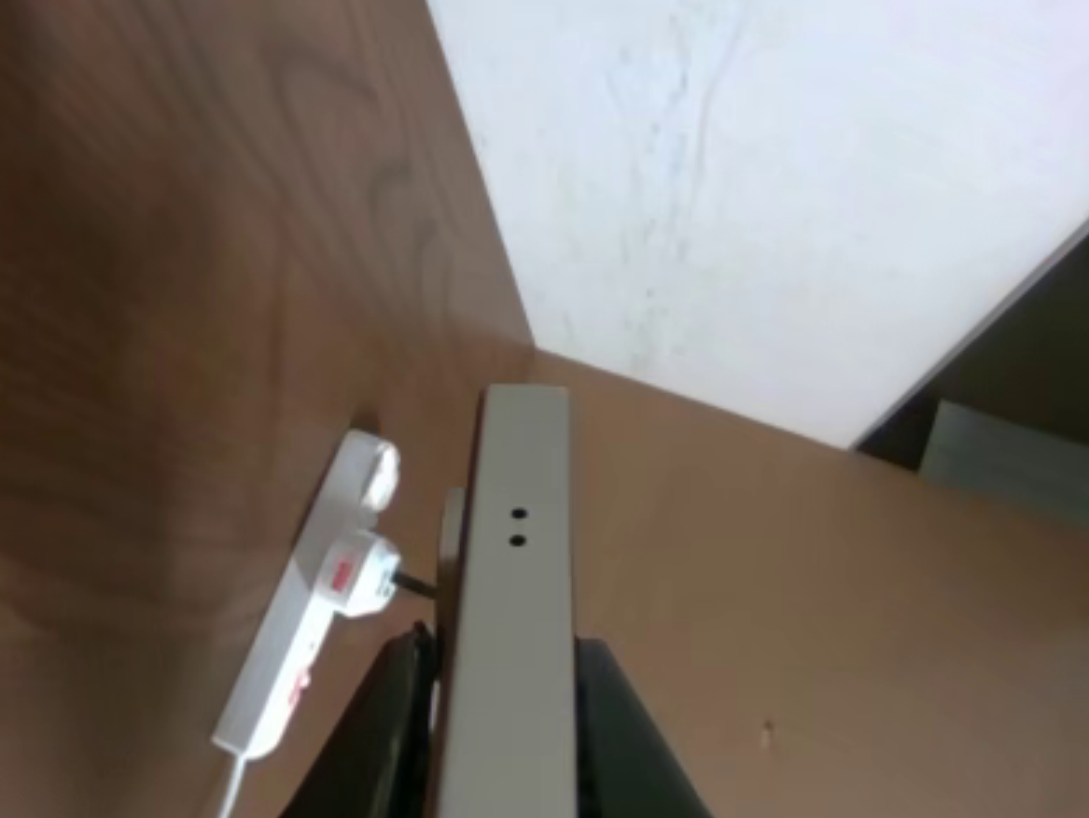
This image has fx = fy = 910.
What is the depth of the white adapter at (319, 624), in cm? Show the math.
Real size ≈ 20.7 cm
Opposite edges: (263, 755), (395, 449)
Apparent size = √((395 - 263)² + (755 - 449)²) = 333 px
Depth = focal length · real size / apparent size = 910 · 20.7 / 333 = 56.6 cm
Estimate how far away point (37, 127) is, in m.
0.27
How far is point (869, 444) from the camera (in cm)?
97.6
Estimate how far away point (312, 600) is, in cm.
55.4
